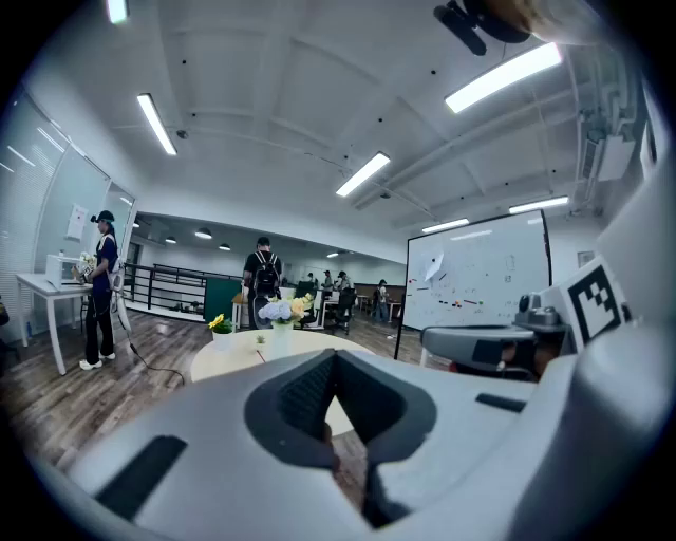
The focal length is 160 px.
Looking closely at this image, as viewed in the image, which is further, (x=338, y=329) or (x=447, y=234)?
(x=338, y=329)

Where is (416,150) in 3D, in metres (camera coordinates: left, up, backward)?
(-1.402, 2.095, -2.223)

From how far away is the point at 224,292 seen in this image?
261.2 cm

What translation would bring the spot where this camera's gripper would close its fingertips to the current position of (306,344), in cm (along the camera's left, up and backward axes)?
(19.9, -43.0, -84.7)

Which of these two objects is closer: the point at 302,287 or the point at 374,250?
the point at 302,287

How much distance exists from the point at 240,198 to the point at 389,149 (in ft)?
10.014

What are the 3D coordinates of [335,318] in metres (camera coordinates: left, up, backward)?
(0.028, -1.129, -3.586)

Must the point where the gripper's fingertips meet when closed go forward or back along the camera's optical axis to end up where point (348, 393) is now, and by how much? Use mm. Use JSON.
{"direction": "back", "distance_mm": 25}

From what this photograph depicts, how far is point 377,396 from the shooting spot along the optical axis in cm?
6.1

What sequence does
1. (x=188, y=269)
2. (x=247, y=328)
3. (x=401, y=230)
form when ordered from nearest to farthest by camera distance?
(x=247, y=328), (x=188, y=269), (x=401, y=230)

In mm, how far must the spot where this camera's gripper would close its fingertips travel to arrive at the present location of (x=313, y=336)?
1128

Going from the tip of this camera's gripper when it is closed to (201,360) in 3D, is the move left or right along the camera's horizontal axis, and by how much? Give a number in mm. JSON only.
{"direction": "left", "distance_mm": 610}

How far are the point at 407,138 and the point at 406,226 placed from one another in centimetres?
282.2

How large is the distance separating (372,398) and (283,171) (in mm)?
4003

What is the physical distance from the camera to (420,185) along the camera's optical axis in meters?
2.991

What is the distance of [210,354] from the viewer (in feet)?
1.954

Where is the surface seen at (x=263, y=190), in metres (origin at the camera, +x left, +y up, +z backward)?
(1.583, 1.723, -3.065)

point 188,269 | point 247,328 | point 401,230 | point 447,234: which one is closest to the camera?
point 447,234

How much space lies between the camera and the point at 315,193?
11.869 ft

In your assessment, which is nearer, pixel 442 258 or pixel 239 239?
pixel 442 258

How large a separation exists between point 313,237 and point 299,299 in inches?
126.33

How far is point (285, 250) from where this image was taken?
4535 millimetres

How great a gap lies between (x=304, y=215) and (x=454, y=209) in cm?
383.5

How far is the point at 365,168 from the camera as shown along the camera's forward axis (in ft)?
6.439

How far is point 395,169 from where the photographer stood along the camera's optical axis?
2.806m

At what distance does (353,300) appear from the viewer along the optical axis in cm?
358.1

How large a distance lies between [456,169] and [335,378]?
3732 mm
